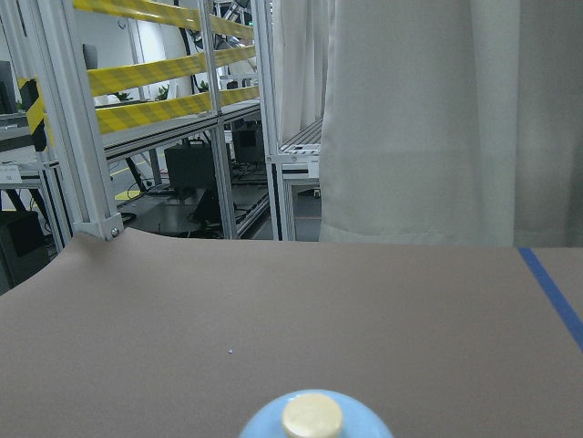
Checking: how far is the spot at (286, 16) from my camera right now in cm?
About 107.0 cm
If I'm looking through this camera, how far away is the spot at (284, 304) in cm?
About 30.1 cm
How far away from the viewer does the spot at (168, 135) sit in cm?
About 167.4 cm
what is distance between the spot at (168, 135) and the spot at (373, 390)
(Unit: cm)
About 161.0 cm
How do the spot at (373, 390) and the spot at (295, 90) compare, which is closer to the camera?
The spot at (373, 390)
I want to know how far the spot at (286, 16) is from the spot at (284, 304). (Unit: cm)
About 96.1 cm
